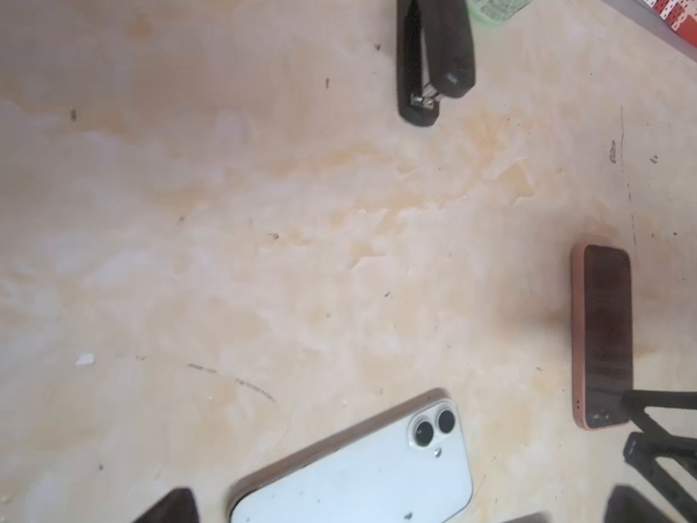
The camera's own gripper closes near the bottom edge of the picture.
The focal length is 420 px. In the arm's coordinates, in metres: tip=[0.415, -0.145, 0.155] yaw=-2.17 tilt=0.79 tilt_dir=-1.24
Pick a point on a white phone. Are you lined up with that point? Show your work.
White phone: pixel (333, 520)
Going straight down, the gripper lands at: (251, 418)
Error right in the image ≈ 0.046 m
Error up in the image ≈ -0.055 m
Image right, in the arm's axes = (cos(yaw), sin(yaw)) = (cos(-2.17), sin(-2.17)) = (-0.564, -0.826)
Image up, in the arm's axes = (-sin(yaw), cos(yaw)) = (0.826, -0.564)
Move = error right · image right + error up · image up = 0.046 · (-0.564, -0.826) + (-0.055) · (0.826, -0.564) = (-0.071, -0.007) m
Goal = tip + move = (0.415, -0.145) + (-0.071, -0.007) = (0.344, -0.152) m
Distance to move = √((-0.071)² + (-0.007)²) = 0.071 m
Lined up (within 0.02 m)? 0.071 ≥ 0.02, so no
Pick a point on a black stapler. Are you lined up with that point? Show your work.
Black stapler: pixel (436, 50)
Going straight down, the gripper lands at: (251, 418)
Error right in the image ≈ 0.085 m
Error up in the image ≈ 0.193 m
Image right, in the arm's axes = (cos(yaw), sin(yaw)) = (cos(-2.17), sin(-2.17)) = (-0.564, -0.826)
Image up, in the arm's axes = (-sin(yaw), cos(yaw)) = (0.826, -0.564)
Move = error right · image right + error up · image up = 0.085 · (-0.564, -0.826) + 0.193 · (0.826, -0.564) = (0.111, -0.179) m
Goal = tip + move = (0.415, -0.145) + (0.111, -0.179) = (0.526, -0.324) m
Distance to move = √(0.111² + (-0.179)²) = 0.211 m
Lined up (within 0.02 m)? 0.211 ≥ 0.02, so no
